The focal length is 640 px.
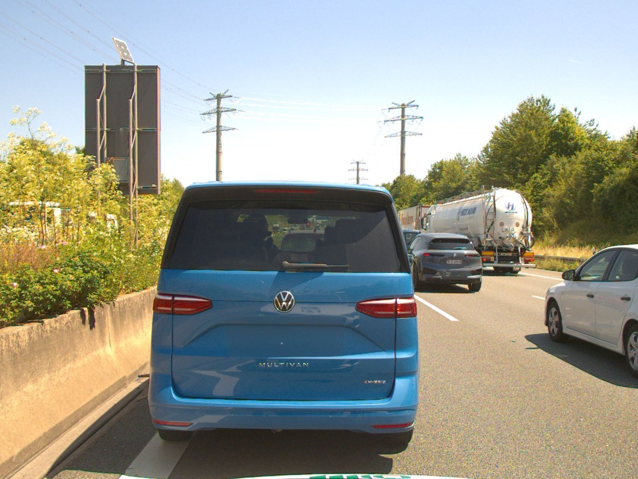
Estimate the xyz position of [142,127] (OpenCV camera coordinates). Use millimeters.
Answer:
(-2989, -1807, 10937)

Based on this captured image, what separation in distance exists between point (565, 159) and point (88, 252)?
60235mm

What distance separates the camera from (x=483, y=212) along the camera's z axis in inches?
1146

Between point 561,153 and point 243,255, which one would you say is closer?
point 243,255

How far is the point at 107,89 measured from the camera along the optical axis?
10952 mm

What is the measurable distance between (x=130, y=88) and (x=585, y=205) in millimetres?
47365

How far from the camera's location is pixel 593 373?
740cm

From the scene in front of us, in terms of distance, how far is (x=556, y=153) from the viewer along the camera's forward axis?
210 feet

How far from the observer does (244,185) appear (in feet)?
13.4

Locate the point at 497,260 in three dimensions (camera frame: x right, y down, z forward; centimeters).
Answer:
(799, 92, 2881)

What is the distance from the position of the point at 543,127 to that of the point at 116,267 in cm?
6442

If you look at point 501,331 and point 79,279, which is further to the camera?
point 501,331

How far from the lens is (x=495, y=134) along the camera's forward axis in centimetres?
7445

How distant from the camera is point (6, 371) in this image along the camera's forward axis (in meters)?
4.52

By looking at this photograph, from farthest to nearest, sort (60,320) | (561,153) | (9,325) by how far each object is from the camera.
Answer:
(561,153) > (60,320) > (9,325)

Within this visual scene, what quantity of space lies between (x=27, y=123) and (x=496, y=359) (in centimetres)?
593

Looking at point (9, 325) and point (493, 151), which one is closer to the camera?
point (9, 325)

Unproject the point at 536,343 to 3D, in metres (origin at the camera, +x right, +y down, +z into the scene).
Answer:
(3.24, 1.47, 9.54)

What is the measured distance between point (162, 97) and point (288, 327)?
8.07 metres

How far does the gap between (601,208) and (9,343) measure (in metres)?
43.9

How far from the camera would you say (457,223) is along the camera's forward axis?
33685 millimetres

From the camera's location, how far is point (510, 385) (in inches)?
267

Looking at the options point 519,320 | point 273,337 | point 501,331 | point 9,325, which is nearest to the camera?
point 273,337
